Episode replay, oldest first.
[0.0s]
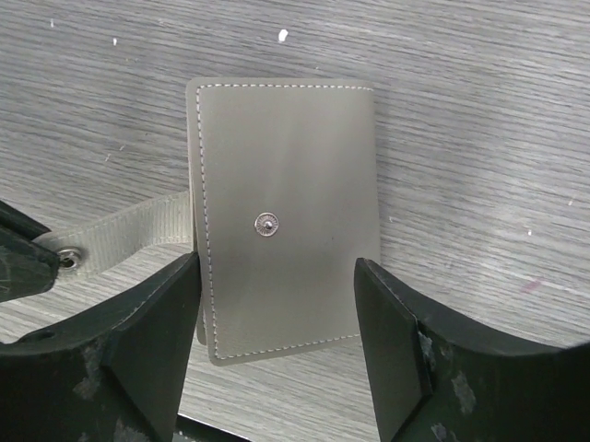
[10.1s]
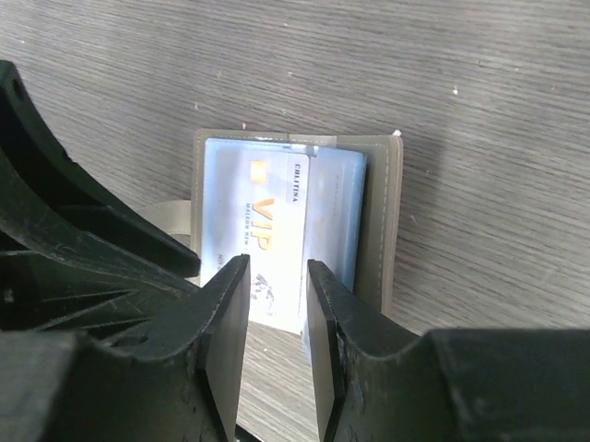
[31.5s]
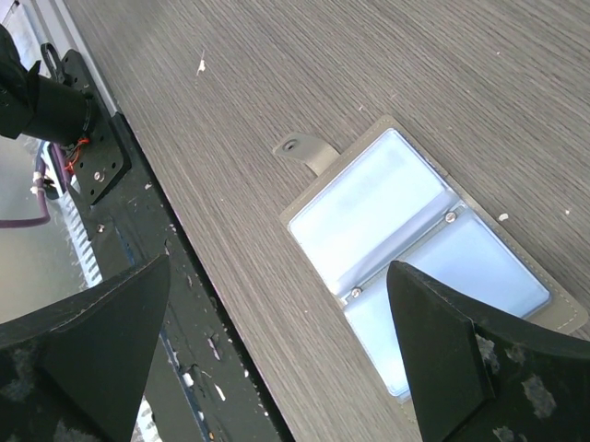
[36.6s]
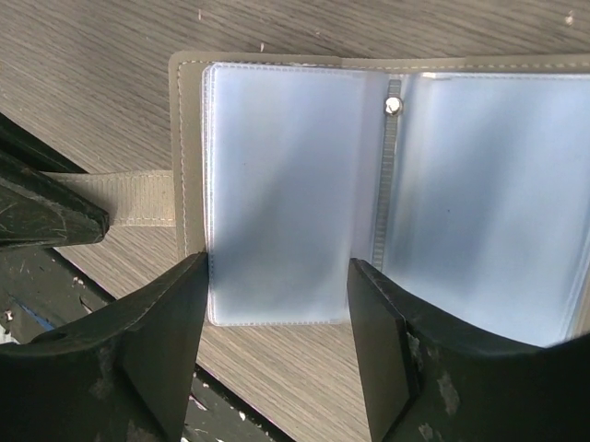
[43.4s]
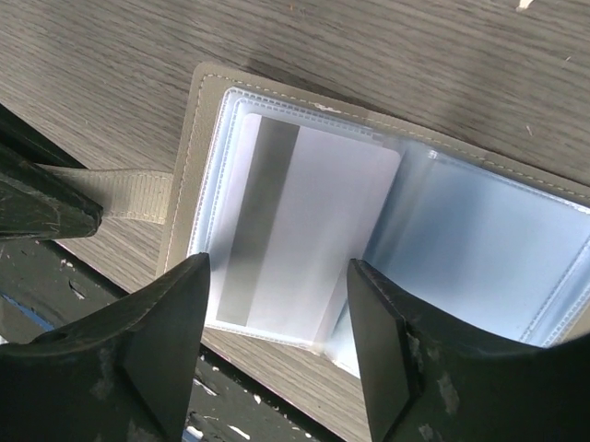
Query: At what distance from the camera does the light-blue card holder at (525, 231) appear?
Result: The depth of the light-blue card holder at (525, 231) is 126 millimeters.
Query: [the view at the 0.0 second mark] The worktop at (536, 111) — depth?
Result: The camera sees the worktop at (536, 111) at a depth of 163 millimeters.
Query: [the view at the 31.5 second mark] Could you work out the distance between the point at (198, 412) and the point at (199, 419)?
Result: The direct distance between the point at (198, 412) and the point at (199, 419) works out to 5 millimeters.
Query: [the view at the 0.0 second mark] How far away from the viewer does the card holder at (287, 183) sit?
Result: The card holder at (287, 183) sits 147 millimeters from the camera.
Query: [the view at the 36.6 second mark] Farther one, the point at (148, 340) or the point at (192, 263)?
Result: Looking at the point at (148, 340) and the point at (192, 263), the one further back is the point at (192, 263).
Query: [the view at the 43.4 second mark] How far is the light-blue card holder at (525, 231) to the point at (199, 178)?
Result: The light-blue card holder at (525, 231) and the point at (199, 178) sit about 108 millimeters from each other.
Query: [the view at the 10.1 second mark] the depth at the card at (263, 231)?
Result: From the lens, the card at (263, 231) is about 201 millimeters away.
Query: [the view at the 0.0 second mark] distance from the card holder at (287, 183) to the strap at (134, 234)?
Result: Measured in 3D, the distance from the card holder at (287, 183) to the strap at (134, 234) is 58 millimeters.
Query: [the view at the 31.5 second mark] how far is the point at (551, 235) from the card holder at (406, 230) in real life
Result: The vector from the card holder at (406, 230) to the point at (551, 235) has a length of 73 millimeters.
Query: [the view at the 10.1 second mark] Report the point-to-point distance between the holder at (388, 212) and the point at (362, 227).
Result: The 3D distance between the holder at (388, 212) and the point at (362, 227) comes to 14 millimeters.
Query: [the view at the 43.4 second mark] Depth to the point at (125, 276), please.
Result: The point at (125, 276) is at a depth of 221 millimeters.
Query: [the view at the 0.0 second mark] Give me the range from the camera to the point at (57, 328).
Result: As far as I can tell, the point at (57, 328) is 80 millimeters from the camera.
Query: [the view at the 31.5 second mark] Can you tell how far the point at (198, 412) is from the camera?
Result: As far as I can tell, the point at (198, 412) is 308 millimeters from the camera.
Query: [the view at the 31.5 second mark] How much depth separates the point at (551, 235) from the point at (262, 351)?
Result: Behind the point at (551, 235), at a greater camera distance, sits the point at (262, 351), by 79 millimeters.
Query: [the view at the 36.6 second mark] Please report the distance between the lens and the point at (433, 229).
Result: Measured from the camera, the point at (433, 229) is 139 millimeters away.
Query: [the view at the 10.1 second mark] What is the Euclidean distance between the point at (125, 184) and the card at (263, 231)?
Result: The direct distance between the point at (125, 184) and the card at (263, 231) works out to 115 millimeters.
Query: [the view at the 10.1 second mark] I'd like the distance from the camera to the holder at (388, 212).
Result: The distance from the camera to the holder at (388, 212) is 182 millimeters.
